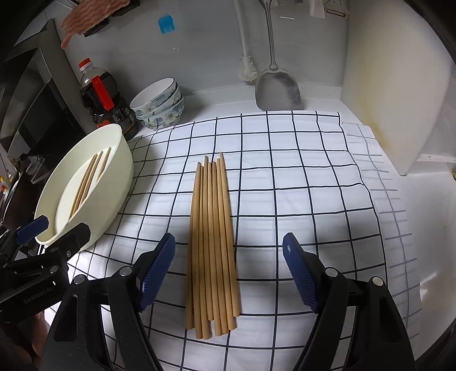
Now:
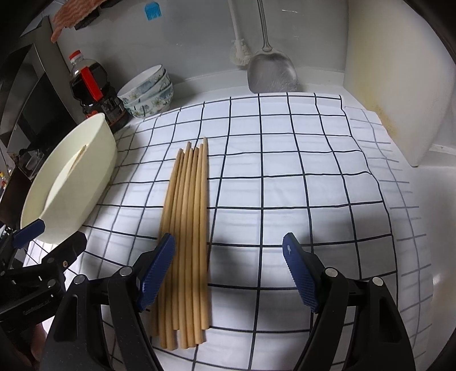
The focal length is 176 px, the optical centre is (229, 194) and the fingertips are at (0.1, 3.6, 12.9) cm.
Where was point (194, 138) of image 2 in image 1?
[210, 152]
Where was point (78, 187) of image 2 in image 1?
[102, 197]
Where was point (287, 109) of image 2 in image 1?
[292, 127]
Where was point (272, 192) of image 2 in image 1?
[283, 202]
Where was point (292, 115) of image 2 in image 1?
[297, 132]
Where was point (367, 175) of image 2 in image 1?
[360, 186]
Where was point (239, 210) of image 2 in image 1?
[257, 217]
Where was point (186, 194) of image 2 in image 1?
[210, 204]
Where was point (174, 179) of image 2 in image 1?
[197, 191]
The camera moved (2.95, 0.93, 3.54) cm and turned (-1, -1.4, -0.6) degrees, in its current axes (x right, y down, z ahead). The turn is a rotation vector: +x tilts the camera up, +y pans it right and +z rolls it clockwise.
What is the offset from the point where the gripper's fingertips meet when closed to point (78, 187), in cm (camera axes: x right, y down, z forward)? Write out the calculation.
In image 1: (102, 197)
Lens distortion: too large to triangulate
Depth by eye ~ 17.1 cm
Right of the camera ~ -20.3 cm
Down from the camera ~ -1.0 cm
Offset = (right, down, depth) - fingertips = (-20.3, -1.0, 17.1) - (0.1, 3.6, 12.9) = (-20.4, -4.6, 4.2) cm
Is that point where the fingertips would close? no
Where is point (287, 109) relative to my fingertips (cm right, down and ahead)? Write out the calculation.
In image 1: (292, 127)
Lens distortion: too large to triangulate
Depth by eye ~ 24.0 cm
Right of the camera ~ 9.1 cm
Down from the camera ~ -13.2 cm
Offset = (right, down, depth) - fingertips = (9.1, -13.2, 24.0) - (0.1, 3.6, 12.9) = (9.0, -16.8, 11.1) cm
Is that point where the fingertips would close? no
